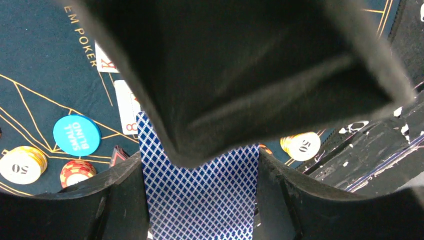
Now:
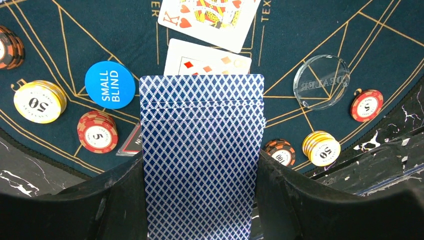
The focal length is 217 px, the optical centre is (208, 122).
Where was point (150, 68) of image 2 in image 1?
[106, 111]
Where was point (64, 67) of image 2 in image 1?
[34, 130]
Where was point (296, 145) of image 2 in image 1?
[273, 145]
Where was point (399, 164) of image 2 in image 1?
[400, 136]
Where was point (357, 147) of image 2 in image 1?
[343, 130]
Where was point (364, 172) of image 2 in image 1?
[363, 153]
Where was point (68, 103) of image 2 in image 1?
[48, 159]
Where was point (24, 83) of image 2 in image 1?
[6, 152]
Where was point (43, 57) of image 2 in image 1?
[15, 126]
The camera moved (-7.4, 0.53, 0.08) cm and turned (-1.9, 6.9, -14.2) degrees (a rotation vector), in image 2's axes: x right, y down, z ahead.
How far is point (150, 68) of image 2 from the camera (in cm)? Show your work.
Match in image 1: (106, 111)
Lens distortion: small
Without the rotation = (106, 111) rotated by (1.9, -6.9, 14.2) degrees = (79, 73)
Disparity in x = 79 − 150 = -71 px
Pixels from centre = 79 − 208 = -129 px
Depth = (focal length × move right − pixels from centre × move ahead) / disparity = (217 × (-7.4) − (-129) × 0.08) / (-71) = (-1605.8 − (-10.32)) / (-71) = -1595.48 / (-71) = 22.5 cm
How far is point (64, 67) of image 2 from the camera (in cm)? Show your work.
Match in image 1: (34, 130)
Lens distortion: small
Without the rotation = (34, 130) rotated by (1.9, -6.9, 14.2) degrees = (-9, 72)
Disparity in x = -9 − 64 = -73 px
Pixels from centre = -9 − 208 = -217 px
Depth = (focal length × move right − pixels from centre × move ahead) / disparity = (217 × (-7.4) − (-217) × 0.08) / (-73) = (-1605.8 − (-17.36)) / (-73) = -1588.44 / (-73) = 21.8 cm
